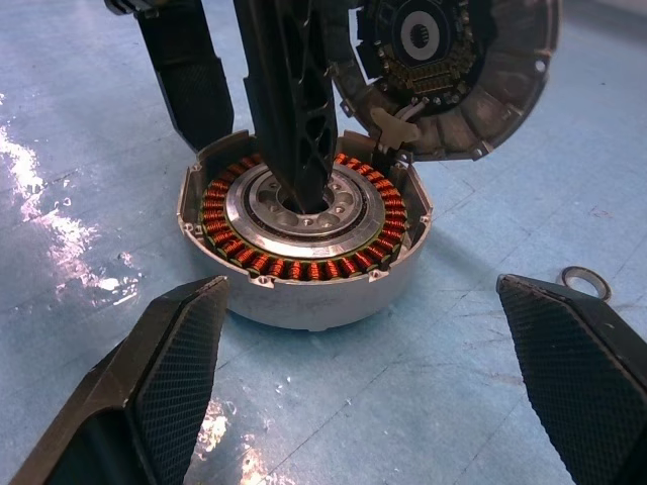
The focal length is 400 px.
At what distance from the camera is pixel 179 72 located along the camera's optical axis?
0.165m

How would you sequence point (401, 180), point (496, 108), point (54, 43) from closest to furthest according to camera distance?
point (496, 108) < point (401, 180) < point (54, 43)

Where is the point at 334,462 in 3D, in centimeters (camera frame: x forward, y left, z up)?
(12.2, -0.5, -6.7)

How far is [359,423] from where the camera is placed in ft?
0.425

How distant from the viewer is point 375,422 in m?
0.130

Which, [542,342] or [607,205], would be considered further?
[607,205]

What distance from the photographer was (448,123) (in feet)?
0.479

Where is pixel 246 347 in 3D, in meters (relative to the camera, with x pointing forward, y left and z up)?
(0.145, 0.026, -0.038)

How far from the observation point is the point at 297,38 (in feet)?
0.363

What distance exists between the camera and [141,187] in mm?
198

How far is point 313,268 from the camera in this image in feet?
0.445

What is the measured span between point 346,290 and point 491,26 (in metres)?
0.093

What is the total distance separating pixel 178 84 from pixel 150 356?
136 millimetres

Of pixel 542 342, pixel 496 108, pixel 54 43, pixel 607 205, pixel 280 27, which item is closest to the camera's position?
pixel 542 342

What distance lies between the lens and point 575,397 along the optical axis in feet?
0.237

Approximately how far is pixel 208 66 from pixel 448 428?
0.557ft

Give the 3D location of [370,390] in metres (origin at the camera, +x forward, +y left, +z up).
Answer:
(0.137, -0.018, -0.051)

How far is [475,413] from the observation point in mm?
134

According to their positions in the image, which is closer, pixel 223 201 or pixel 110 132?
pixel 223 201

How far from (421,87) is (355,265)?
0.071 metres

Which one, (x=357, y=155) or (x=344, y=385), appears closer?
(x=344, y=385)

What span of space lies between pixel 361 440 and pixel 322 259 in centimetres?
6.0

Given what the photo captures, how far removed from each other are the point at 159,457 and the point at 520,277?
0.086 metres
